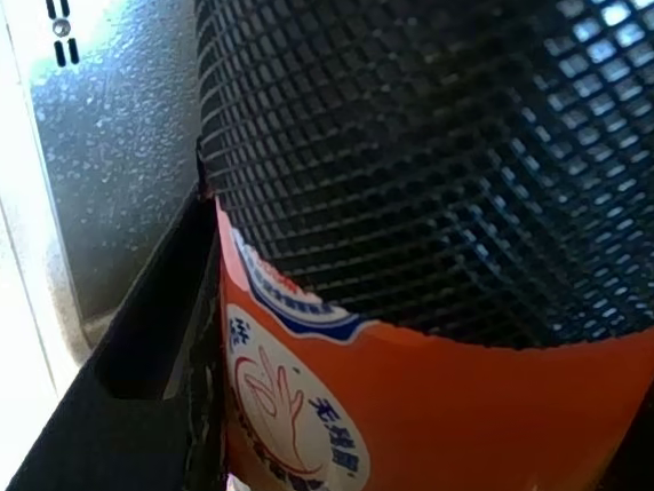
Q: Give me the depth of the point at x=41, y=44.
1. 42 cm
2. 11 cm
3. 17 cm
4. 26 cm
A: 1. 42 cm
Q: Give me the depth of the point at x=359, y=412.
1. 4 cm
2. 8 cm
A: 2. 8 cm
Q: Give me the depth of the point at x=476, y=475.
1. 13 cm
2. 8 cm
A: 2. 8 cm
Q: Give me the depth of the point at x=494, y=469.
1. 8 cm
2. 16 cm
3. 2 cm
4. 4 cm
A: 1. 8 cm
